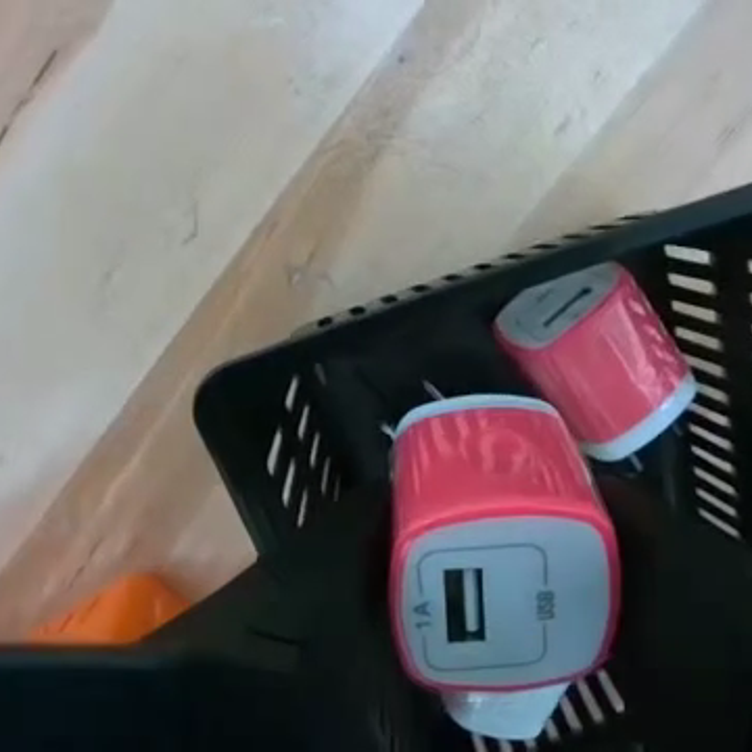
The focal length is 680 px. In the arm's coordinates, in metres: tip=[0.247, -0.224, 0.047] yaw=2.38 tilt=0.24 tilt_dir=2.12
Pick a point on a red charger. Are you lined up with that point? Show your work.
Red charger: at (502, 562)
Where the gripper would land: (492, 500)
Offset right in the image ≈ -0.008 m
Offset up in the image ≈ 0.009 m (measured in the arm's xy plane; from this camera angle, the point appears below the landing spot)
Image right, in the arm's axes = (cos(yaw), sin(yaw)) = (cos(2.38), sin(2.38)) = (-0.724, 0.690)
Image up, in the arm's axes = (-sin(yaw), cos(yaw)) = (-0.690, -0.724)
Move = offset right × image right + offset up × image up = -0.008 × (-0.724, 0.690) + 0.009 × (-0.690, -0.724) = (0.000, -0.012) m
Target = tip + move = (0.247, -0.224) + (0.000, -0.012) = (0.247, -0.236) m
Length of the move = √(0.000² + (-0.012)²) = 0.012 m
Lined up (within 0.02 m)? 0.012 < 0.02, so yes
